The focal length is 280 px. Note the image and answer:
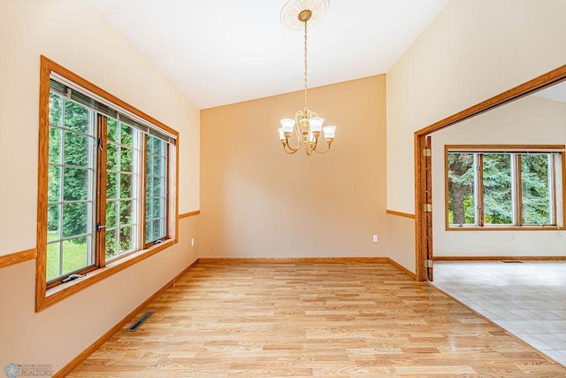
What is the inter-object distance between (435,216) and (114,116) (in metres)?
5.23

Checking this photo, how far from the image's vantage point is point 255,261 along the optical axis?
15.7ft

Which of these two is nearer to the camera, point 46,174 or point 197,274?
point 46,174

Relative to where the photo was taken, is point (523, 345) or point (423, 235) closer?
point (523, 345)

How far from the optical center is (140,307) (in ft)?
9.31

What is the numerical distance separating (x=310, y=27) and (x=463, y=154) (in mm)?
4068

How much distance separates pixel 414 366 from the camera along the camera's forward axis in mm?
1963

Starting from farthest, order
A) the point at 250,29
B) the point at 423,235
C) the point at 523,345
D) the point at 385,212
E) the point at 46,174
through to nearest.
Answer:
the point at 385,212 → the point at 423,235 → the point at 250,29 → the point at 523,345 → the point at 46,174

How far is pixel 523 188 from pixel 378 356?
17.2 ft

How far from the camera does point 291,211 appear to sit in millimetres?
4812

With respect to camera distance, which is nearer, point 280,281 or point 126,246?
point 126,246

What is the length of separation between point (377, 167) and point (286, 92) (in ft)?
6.69

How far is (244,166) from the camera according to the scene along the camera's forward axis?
4820 millimetres

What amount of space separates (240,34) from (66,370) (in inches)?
123

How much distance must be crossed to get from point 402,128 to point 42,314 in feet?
14.8

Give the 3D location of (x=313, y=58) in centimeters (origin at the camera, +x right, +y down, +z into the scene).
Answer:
(41, -175, 373)

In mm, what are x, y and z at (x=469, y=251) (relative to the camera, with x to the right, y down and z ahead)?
(3409, 1150, 5086)

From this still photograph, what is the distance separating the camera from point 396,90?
4.46 m

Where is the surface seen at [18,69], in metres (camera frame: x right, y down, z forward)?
(-1.47, -0.66, 1.54)

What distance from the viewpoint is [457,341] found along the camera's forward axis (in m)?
2.28

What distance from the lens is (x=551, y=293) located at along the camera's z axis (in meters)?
3.34

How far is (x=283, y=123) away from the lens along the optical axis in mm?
2701

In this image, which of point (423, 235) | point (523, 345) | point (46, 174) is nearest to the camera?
point (46, 174)
